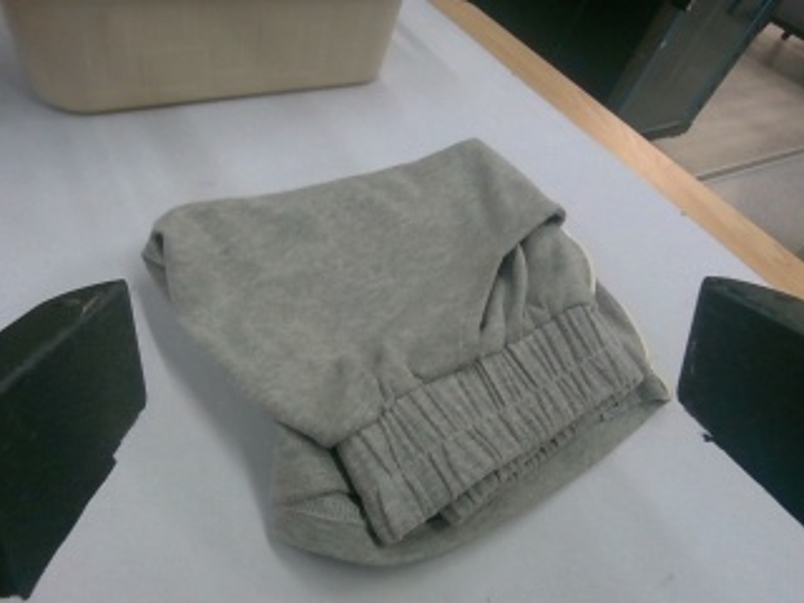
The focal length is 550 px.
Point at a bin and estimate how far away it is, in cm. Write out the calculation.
Position in the image: (197, 46)
Endpoints: (18, 56), (383, 56)
Size in the image = 383 - 18 = 365 px
Real size: about 23.8 cm
Depth = focal length * real size / size in the image = 550 * 23.8 / 365 = 35.9 cm
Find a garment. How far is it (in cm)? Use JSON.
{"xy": [393, 312], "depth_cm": 26.4}
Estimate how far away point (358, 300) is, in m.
0.26
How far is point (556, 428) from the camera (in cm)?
22.5
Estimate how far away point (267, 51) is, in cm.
36.0
